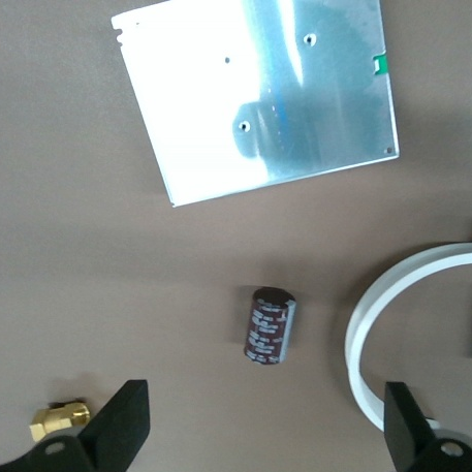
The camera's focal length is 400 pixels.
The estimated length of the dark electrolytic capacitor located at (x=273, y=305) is 5.3 cm.
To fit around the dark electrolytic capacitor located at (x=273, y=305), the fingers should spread 2.8 cm.
